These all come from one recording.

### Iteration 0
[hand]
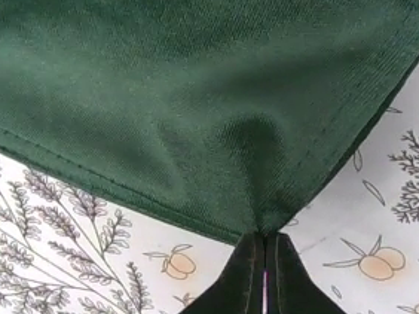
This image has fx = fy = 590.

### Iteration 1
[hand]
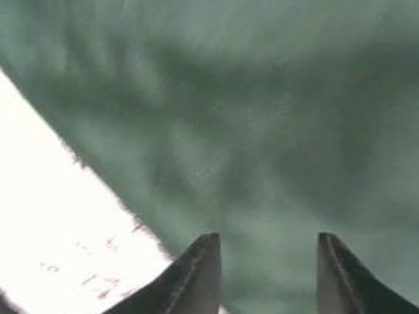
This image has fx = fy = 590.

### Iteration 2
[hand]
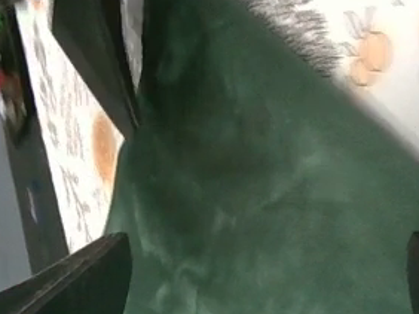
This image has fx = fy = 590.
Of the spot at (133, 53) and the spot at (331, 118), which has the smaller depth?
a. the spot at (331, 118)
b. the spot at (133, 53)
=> a
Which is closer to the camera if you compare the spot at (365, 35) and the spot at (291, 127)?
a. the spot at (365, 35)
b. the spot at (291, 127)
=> a
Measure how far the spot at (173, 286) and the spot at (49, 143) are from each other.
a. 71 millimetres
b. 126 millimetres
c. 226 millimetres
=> c
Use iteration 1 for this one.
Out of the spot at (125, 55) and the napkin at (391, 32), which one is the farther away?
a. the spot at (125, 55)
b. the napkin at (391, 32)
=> a
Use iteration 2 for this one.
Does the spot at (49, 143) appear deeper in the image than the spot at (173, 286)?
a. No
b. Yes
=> b
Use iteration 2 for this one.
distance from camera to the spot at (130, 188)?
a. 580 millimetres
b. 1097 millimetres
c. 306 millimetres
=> c
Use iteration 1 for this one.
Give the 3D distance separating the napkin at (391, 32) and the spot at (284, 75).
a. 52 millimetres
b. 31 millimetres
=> b
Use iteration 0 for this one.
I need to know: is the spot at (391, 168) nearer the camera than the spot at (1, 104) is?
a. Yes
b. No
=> a
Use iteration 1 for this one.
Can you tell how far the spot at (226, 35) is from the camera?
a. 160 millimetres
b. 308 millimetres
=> a
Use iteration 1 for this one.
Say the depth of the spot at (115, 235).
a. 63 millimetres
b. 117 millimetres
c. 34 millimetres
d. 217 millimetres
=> d
